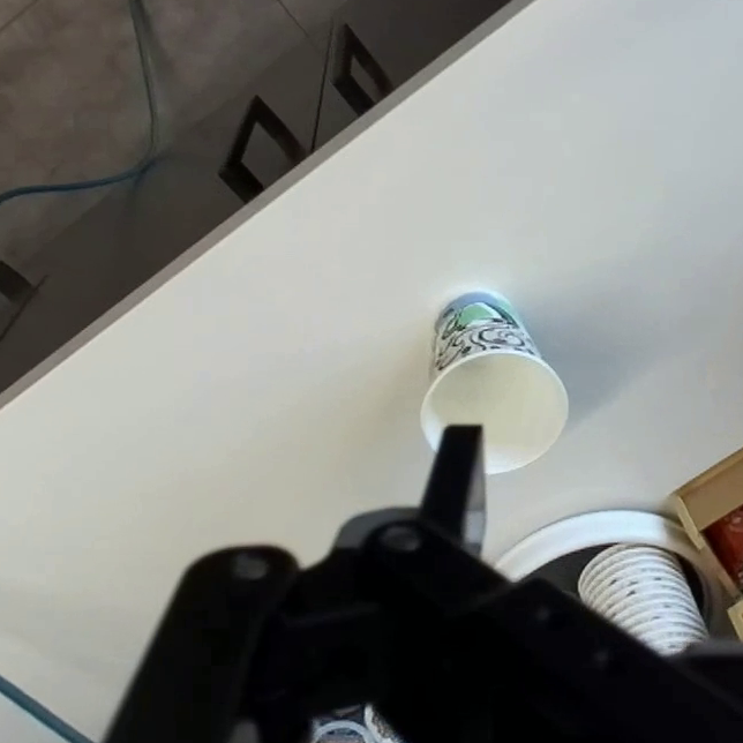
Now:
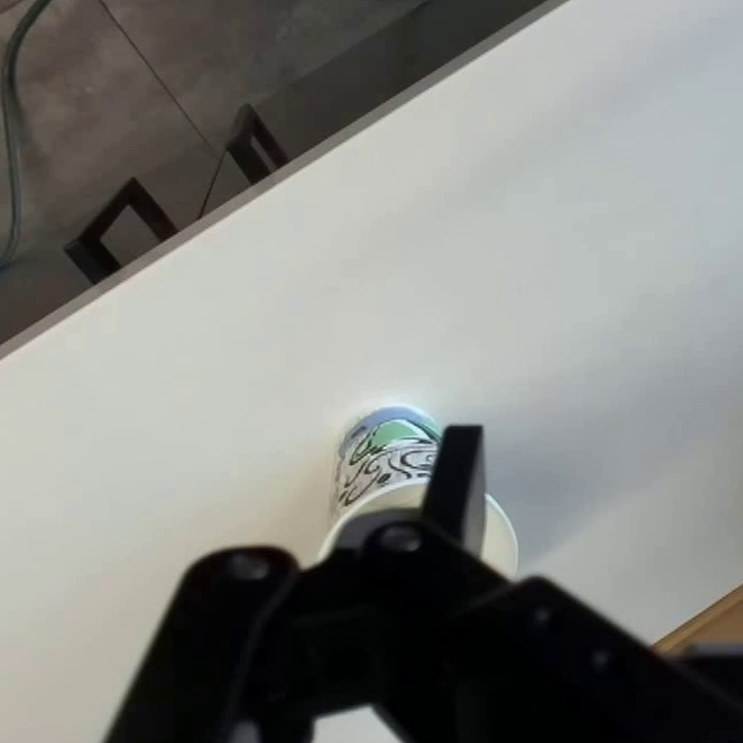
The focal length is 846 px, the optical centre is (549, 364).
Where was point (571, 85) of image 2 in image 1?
[606, 23]
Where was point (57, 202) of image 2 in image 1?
[185, 101]
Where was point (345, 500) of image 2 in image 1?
[439, 366]
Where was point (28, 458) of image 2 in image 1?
[211, 337]
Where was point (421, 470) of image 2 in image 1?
[493, 343]
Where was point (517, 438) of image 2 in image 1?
[572, 312]
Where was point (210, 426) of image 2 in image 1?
[338, 310]
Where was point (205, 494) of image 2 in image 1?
[338, 361]
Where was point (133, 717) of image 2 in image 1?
on the gripper
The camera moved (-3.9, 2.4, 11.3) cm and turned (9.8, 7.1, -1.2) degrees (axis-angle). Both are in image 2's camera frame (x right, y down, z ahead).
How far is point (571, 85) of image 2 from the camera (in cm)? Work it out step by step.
Same point in image 1: (606, 23)
Lens distortion: small
With the camera's turn undone = (606, 23) rotated by (-9.8, -7.1, 1.2) degrees = (506, 182)
Shift in y = 182 − 85 = 97 px
Pixels from centre = 182 − 364 = -182 px
Depth = (focal length × move down − pixels from centre × move ahead) / shift = (846 × 2.4 − (-182) × 11.3) / 97 = (2030.4 − (-2056.6)) / 97 = 4087 / 97 = 42.1 cm
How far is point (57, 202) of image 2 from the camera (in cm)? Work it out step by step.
Same point in image 1: (185, 101)
Lens distortion: small
With the camera's turn undone = (185, 101) rotated by (-9.8, -7.1, 1.2) degrees = (75, 233)
Shift in y = 233 − 202 = 31 px
Pixels from centre = 233 − 364 = -131 px
Depth = (focal length × move down − pixels from centre × move ahead) / shift = (846 × 2.4 − (-131) × 11.3) / 31 = (2030.4 − (-1480.3)) / 31 = 3510.7 / 31 = 113.2 cm
